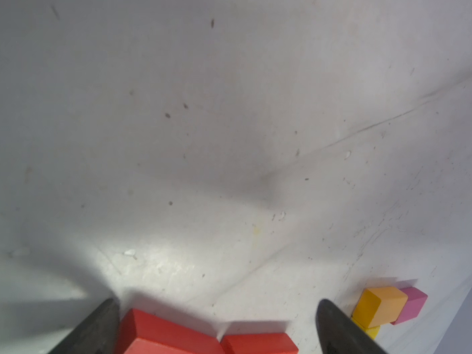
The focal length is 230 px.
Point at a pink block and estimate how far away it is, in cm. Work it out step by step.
Pixel: (417, 298)
Edges: (406, 320), (415, 288)
Span in pixels = √((415 − 406)² + (320 − 288)²) = 33 px
Physical span ≈ 3.5 cm
Distance from the camera = focal length × physical span / span in pixels = 230 × 3.5 / 33 = 24.4 cm
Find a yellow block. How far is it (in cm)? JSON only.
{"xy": [382, 302], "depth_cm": 19.7}
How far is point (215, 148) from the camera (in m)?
0.09
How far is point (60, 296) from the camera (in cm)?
8.5
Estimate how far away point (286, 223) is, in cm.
12.9
